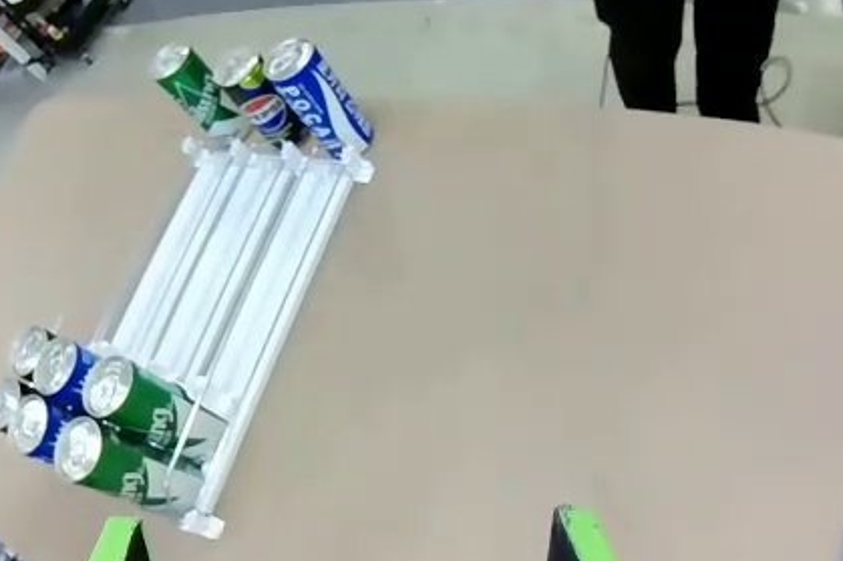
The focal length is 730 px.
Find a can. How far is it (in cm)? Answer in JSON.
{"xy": [300, 77], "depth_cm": 62.8}
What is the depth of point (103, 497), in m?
0.683
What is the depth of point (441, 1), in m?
2.108
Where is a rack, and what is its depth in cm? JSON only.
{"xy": [208, 314], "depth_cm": 71.2}
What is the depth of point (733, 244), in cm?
51.6
